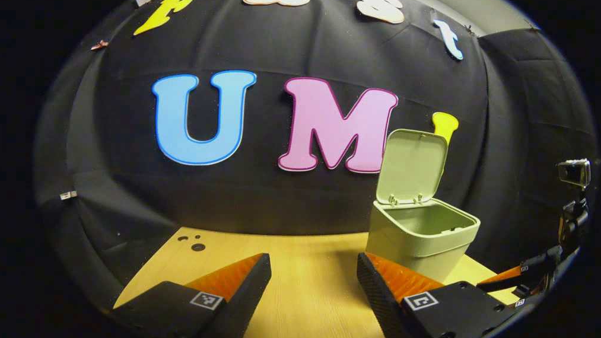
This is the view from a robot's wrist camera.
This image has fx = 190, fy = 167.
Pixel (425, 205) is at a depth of 0.411 m.
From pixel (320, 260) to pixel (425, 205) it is 0.374 m.
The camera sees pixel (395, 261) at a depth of 0.284 m.
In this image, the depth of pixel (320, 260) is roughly 0.545 m.
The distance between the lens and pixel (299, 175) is 0.567 m.
